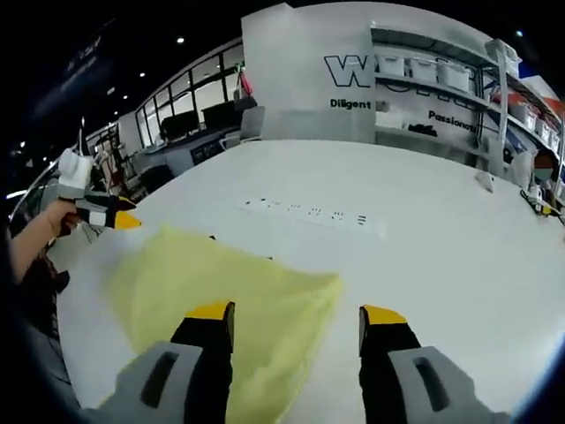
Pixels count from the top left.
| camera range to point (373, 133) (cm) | 161.5 |
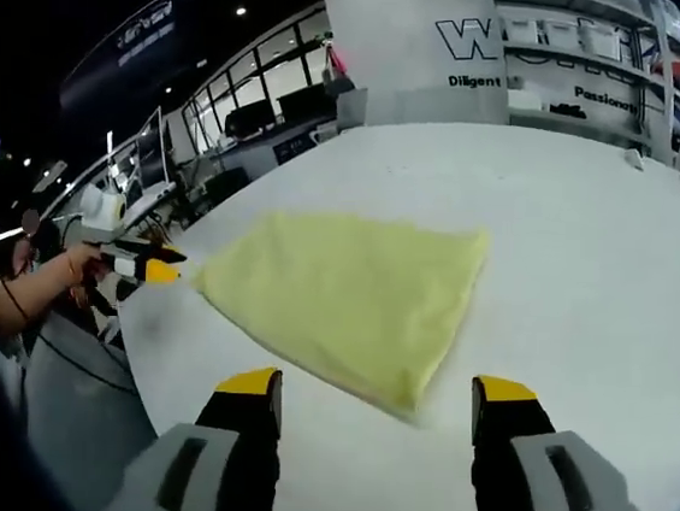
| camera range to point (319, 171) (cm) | 63.7 |
